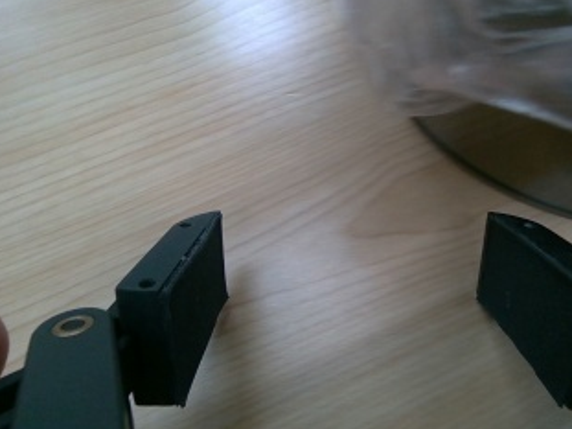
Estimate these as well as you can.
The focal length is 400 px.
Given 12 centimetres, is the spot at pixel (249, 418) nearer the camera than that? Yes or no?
yes

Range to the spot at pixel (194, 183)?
13.0 centimetres

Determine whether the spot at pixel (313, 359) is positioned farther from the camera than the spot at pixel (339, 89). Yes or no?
no

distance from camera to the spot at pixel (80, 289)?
11.7 centimetres

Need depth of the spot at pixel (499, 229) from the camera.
8.2 centimetres

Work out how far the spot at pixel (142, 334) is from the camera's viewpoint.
6.6 centimetres

